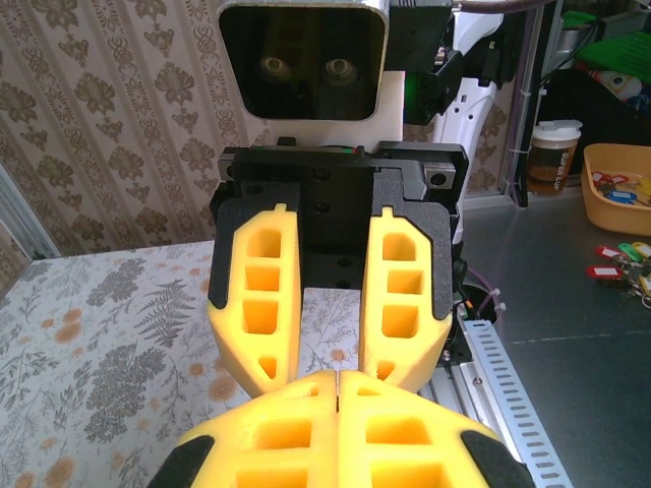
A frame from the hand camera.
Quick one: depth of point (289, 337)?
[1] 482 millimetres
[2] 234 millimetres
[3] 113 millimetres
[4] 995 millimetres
[3]

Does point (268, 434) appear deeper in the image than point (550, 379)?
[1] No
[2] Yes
[1]

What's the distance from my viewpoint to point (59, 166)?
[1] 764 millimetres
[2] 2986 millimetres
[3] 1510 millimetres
[1]

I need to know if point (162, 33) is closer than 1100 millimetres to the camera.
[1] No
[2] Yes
[2]

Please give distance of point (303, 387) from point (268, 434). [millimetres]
12 millimetres

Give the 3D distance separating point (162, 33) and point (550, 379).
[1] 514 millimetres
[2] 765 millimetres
[2]

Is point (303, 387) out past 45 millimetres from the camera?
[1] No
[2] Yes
[2]

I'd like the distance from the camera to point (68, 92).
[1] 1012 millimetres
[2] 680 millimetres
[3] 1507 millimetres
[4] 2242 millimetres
[2]

